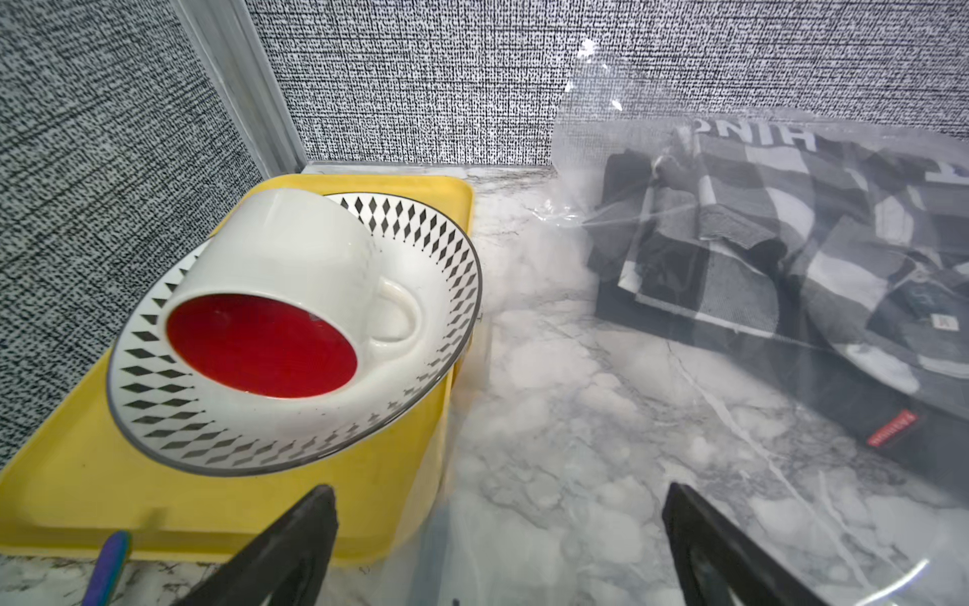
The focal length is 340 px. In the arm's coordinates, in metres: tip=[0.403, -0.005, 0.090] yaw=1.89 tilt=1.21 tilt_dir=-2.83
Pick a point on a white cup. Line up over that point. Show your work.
White cup: at (294, 262)
Spot straight below the gripper: (494, 554)
Error right in the picture ≈ -0.092 m
Error up in the picture ≈ 0.092 m
Picture right, in the arm's axes = (cos(yaw), sin(yaw)) = (cos(1.89), sin(1.89)) = (-0.314, 0.949)
Picture up, in the arm's axes = (-sin(yaw), cos(yaw)) = (-0.949, -0.314)
Move = error right × picture right + error up × picture up = -0.092 × (-0.314, 0.949) + 0.092 × (-0.949, -0.314) = (-0.058, -0.116) m
Goal = tip + move = (0.403, -0.005) + (-0.058, -0.116) = (0.345, -0.121) m
Distance to move = √((-0.058)² + (-0.116)²) = 0.130 m
Already lined up (within 0.02 m)? 0.130 ≥ 0.02, so no
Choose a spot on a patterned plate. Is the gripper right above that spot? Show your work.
Patterned plate: at (430, 252)
Spot straight below the gripper: (494, 554)
Error right in the picture ≈ -0.048 m
Error up in the picture ≈ 0.174 m
Picture right, in the arm's axes = (cos(yaw), sin(yaw)) = (cos(1.89), sin(1.89)) = (-0.314, 0.949)
Picture up, in the arm's axes = (-sin(yaw), cos(yaw)) = (-0.949, -0.314)
Move = error right × picture right + error up × picture up = -0.048 × (-0.314, 0.949) + 0.174 × (-0.949, -0.314) = (-0.150, -0.100) m
Goal = tip + move = (0.403, -0.005) + (-0.150, -0.100) = (0.253, -0.105) m
Distance to move = √((-0.150)² + (-0.100)²) = 0.180 m
Lined up (within 0.02 m)? 0.180 ≥ 0.02, so no
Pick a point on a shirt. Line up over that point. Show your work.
Shirt: at (786, 252)
Spot straight below the gripper: (494, 554)
Error right in the picture ≈ 0.170 m
Error up in the picture ≈ 0.129 m
Picture right, in the arm's axes = (cos(yaw), sin(yaw)) = (cos(1.89), sin(1.89)) = (-0.314, 0.949)
Picture up, in the arm's axes = (-sin(yaw), cos(yaw)) = (-0.949, -0.314)
Move = error right × picture right + error up × picture up = 0.170 × (-0.314, 0.949) + 0.129 × (-0.949, -0.314) = (-0.176, 0.121) m
Goal = tip + move = (0.403, -0.005) + (-0.176, 0.121) = (0.227, 0.116) m
Distance to move = √((-0.176)² + 0.121²) = 0.214 m
Already lined up (within 0.02 m)? 0.214 ≥ 0.02, so no
